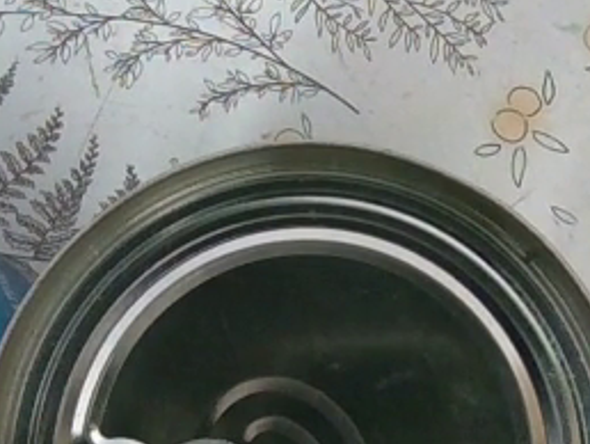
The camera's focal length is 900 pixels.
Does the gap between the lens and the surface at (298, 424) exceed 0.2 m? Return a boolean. False
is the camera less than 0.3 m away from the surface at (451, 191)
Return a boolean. True
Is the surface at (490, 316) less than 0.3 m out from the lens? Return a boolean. True
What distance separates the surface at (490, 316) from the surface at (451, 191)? 0.017 m
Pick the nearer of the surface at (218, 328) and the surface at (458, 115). The surface at (218, 328)
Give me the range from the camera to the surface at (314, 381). 0.116 m
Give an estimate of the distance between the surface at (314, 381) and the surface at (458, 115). 0.138 m
